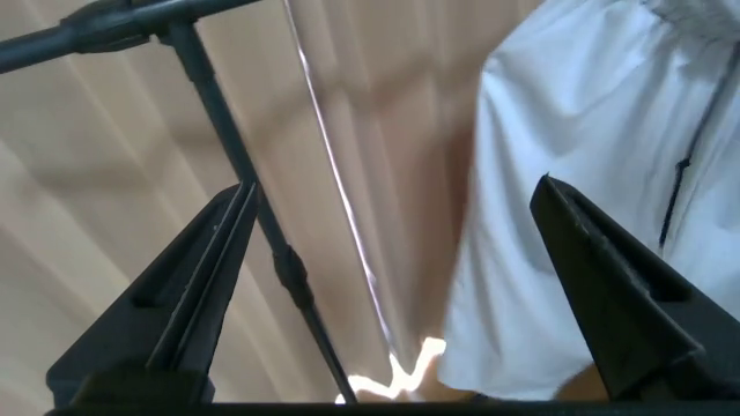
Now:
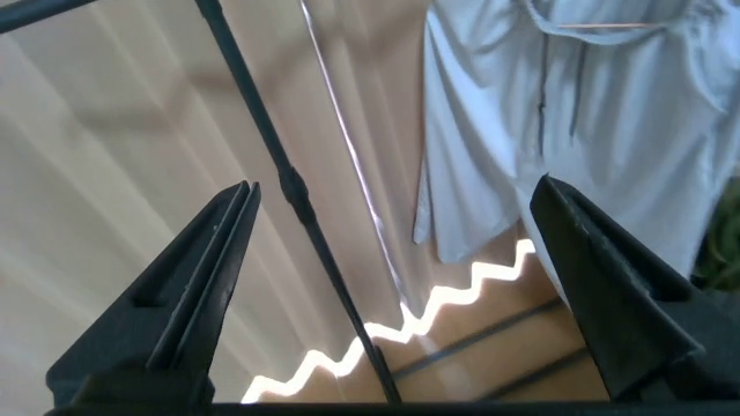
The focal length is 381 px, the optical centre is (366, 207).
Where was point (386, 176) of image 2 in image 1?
[383, 231]
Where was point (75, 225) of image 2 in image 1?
[25, 293]
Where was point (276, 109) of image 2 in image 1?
[267, 163]
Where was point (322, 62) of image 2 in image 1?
[319, 114]
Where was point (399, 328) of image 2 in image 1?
[387, 384]
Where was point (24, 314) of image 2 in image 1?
out of view
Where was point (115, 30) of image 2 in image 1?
[84, 79]
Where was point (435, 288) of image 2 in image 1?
[427, 340]
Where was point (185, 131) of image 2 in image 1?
[163, 188]
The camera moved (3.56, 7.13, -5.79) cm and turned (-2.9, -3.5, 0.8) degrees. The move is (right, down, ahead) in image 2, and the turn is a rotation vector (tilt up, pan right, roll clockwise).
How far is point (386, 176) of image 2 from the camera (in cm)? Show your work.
Same point in image 1: (383, 231)
Lens distortion: small
Without the rotation = (383, 231) rotated by (2.9, 3.5, -0.8) degrees = (407, 211)
Shift in y = 211 - 176 = 35 px
Pixels from centre = 211 - 207 = 4 px
Depth = (focal length * move down - pixels from centre * move ahead) / shift = (381 * 7.13 - 4 * (-5.79)) / 35 = (2716.53 - (-23.16)) / 35 = 2739.69 / 35 = 78.3 cm
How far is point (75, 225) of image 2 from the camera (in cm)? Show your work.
Same point in image 1: (25, 293)
Lens distortion: small
Without the rotation = (25, 293) rotated by (2.9, 3.5, -0.8) degrees = (69, 273)
Shift in y = 273 - 225 = 48 px
Pixels from centre = 273 - 207 = 66 px
Depth = (focal length * move down - pixels from centre * move ahead) / shift = (381 * 7.13 - 66 * (-5.79)) / 48 = (2716.53 - (-382.14)) / 48 = 3098.67 / 48 = 64.6 cm
